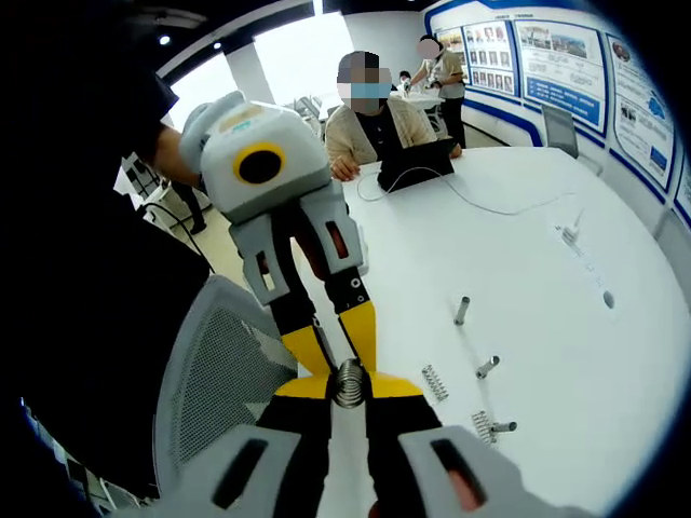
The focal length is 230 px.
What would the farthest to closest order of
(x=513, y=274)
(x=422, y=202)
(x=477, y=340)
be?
1. (x=422, y=202)
2. (x=513, y=274)
3. (x=477, y=340)

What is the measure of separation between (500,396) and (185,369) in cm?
40.0

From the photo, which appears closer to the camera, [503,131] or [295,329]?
[295,329]

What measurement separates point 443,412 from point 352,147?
896 mm

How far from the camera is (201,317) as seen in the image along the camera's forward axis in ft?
0.81

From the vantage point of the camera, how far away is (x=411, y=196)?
0.53 m

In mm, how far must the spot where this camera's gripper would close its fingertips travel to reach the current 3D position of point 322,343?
27

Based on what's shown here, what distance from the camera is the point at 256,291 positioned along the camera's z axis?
131mm

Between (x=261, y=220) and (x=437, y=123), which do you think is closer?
(x=261, y=220)

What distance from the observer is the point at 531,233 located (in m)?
0.36

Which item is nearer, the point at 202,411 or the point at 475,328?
the point at 202,411

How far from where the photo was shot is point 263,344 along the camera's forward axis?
33.4cm

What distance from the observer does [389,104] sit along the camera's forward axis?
72.9 centimetres

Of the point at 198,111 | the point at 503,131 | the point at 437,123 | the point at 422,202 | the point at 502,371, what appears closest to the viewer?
the point at 198,111

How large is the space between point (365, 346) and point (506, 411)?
0.25 m

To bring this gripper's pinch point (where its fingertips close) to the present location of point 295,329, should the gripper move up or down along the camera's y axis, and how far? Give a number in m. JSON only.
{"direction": "up", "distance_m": 0.026}

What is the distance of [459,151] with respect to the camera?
2.047 feet

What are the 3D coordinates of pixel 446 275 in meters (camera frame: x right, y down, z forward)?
(0.161, 0.014, 0.357)

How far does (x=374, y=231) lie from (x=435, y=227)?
0.13 meters

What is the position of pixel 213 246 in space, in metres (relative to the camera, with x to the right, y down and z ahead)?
(-1.439, -0.220, 2.077)

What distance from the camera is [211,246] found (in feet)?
6.90

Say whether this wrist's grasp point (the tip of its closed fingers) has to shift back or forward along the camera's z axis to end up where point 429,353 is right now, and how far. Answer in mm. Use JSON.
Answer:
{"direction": "forward", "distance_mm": 157}

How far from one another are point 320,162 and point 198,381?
28.9 centimetres

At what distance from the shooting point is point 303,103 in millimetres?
1808

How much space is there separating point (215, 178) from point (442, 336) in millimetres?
315

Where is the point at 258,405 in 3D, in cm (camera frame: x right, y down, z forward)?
(-14.4, 21.6, 28.9)

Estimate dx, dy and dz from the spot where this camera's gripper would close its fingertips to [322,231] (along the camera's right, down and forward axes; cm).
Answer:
(-2.1, -8.4, 1.1)
